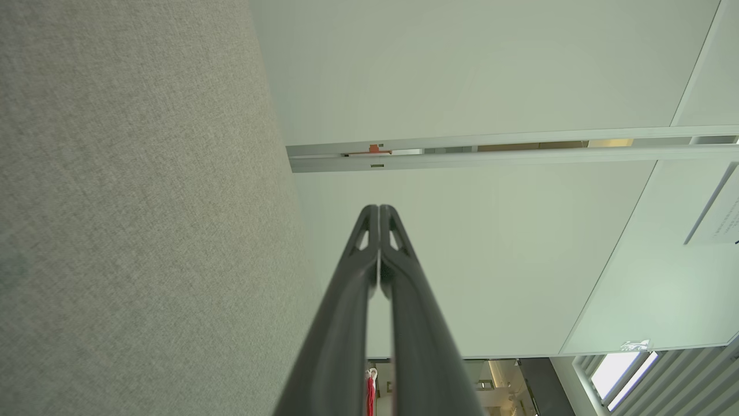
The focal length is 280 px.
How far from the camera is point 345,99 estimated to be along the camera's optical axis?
2.217ft

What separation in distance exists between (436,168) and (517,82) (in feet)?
0.880

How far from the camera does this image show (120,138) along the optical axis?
154 millimetres

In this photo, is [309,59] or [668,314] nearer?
[309,59]

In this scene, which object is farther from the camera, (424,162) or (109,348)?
(424,162)

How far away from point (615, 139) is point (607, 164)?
0.240ft

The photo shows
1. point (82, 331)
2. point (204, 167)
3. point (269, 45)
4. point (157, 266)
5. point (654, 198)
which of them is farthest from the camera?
point (654, 198)

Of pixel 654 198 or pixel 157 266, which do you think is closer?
pixel 157 266

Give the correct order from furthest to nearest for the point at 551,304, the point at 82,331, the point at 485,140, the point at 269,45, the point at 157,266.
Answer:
the point at 551,304 → the point at 485,140 → the point at 269,45 → the point at 157,266 → the point at 82,331

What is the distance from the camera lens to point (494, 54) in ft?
2.007

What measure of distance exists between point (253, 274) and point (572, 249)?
39.34 inches

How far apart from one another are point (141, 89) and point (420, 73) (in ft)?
1.898

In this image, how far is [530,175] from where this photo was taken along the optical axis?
765 millimetres

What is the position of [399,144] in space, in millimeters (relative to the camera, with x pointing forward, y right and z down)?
(727, 78, -140)

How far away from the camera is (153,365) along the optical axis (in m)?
0.169

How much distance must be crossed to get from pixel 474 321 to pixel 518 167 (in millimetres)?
668

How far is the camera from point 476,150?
0.736 meters

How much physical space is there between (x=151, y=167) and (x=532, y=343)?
145.9cm

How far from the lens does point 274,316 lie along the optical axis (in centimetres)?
33.9

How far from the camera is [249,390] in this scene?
0.903 ft

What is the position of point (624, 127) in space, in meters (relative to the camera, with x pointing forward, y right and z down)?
(0.683, 0.639, -0.177)

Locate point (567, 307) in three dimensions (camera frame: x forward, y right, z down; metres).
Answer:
(1.058, 0.759, 0.416)

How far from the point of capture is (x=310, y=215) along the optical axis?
0.838 metres
